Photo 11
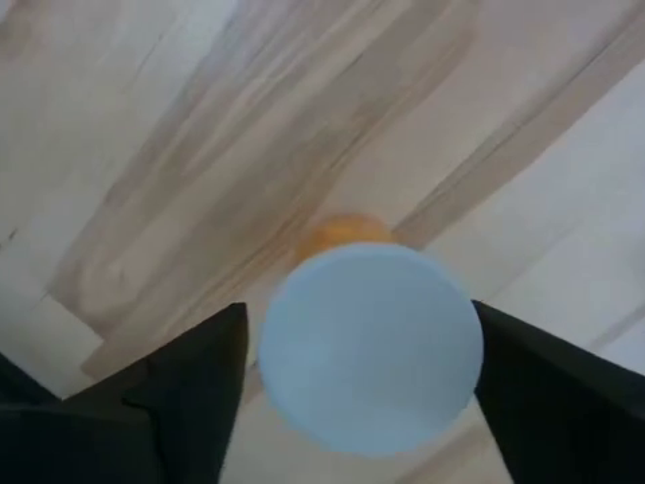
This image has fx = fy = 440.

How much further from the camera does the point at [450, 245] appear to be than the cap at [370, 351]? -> 0.063 metres
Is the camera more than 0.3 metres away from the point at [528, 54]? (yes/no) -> no
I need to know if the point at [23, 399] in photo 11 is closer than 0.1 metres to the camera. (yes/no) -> no
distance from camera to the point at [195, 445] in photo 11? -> 0.072 metres
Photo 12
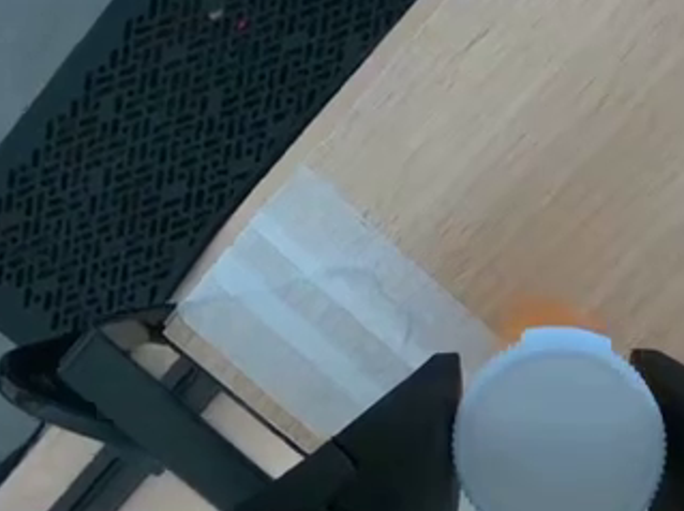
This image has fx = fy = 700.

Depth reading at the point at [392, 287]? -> 0.151 metres
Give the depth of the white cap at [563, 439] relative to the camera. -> 0.079 metres
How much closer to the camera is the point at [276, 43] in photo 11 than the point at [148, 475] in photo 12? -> 0.192 metres
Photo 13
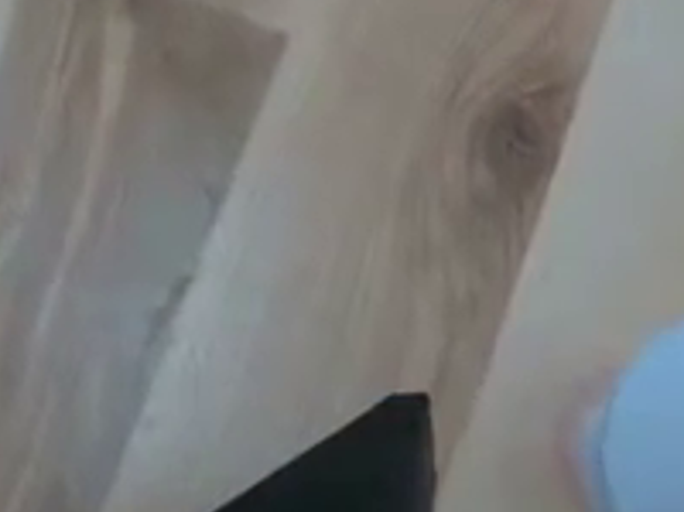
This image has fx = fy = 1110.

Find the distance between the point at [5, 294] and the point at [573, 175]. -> 0.083 metres
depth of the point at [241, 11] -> 0.171 metres
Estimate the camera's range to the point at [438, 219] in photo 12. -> 0.148 metres
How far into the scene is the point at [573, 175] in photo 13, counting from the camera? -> 0.162 metres
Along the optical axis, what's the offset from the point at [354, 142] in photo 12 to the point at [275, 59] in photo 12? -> 0.438 metres
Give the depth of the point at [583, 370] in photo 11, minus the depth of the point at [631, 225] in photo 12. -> -0.070 metres
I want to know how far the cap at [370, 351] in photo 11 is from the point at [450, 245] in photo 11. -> 0.075 metres
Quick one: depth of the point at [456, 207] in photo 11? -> 0.149 metres
